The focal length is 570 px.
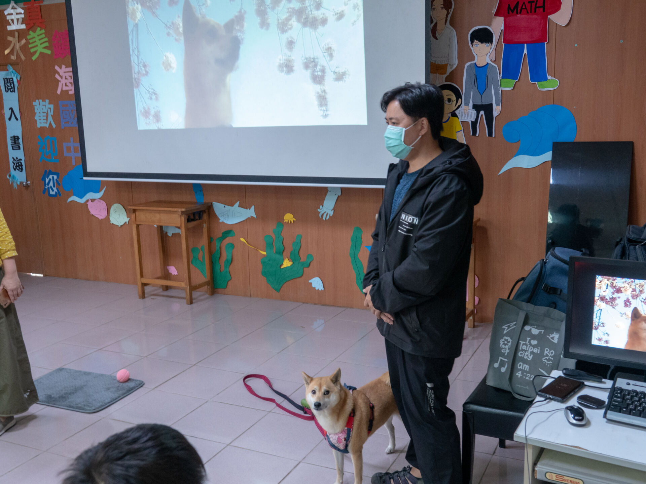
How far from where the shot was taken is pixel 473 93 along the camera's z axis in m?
3.69

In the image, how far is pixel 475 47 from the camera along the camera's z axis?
11.9ft

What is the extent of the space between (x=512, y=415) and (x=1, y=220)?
2318mm

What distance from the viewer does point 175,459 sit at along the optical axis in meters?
0.78

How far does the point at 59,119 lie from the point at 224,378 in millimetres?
3265

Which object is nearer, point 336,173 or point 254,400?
point 254,400

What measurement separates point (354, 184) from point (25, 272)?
381 cm

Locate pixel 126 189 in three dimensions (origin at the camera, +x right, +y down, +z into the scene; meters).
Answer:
(-1.77, -0.47, 5.11)

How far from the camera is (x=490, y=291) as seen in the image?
12.8ft

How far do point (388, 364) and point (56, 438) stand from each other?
1676 mm

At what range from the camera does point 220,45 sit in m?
4.21

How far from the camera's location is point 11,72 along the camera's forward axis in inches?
209

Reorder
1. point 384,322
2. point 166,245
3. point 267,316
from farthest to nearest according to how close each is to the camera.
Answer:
point 166,245 → point 267,316 → point 384,322

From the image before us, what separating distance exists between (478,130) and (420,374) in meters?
2.25

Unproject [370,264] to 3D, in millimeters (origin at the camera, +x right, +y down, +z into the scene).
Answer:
(185, 86, 2211)

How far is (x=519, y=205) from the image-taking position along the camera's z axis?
371cm

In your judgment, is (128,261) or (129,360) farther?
(128,261)

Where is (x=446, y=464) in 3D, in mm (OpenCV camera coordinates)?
(422, 760, 1949)

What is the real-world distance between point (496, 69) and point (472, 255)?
1208mm

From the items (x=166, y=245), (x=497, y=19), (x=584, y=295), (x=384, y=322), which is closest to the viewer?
(x=584, y=295)

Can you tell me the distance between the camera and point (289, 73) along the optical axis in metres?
4.03

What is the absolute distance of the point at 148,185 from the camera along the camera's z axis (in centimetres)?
499

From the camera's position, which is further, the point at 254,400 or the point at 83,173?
the point at 83,173
